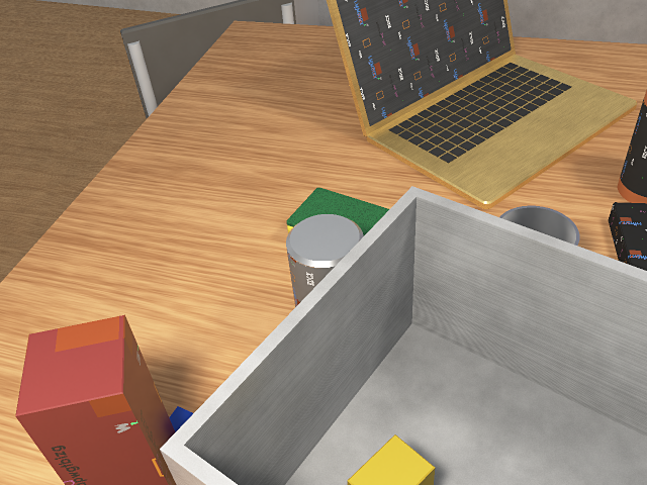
Tell me the distance between the camera and the spot at [136, 281].
a. 54.7 inches b. 29.0 inches
b
the laptop at [463, 94] further than 15 inches from cam
a. No b. Yes
b
Is it the box at [94, 405] or the spot at [54, 481] that's closer to the camera?
a. the box at [94, 405] b. the spot at [54, 481]
a
does the camera sit more than 45 inches from the spot at [334, 224]
a. No b. Yes
a
How distant is the spot at [576, 213] from the laptop at [463, 94]?
a. 11.0 inches b. 5.6 inches
a
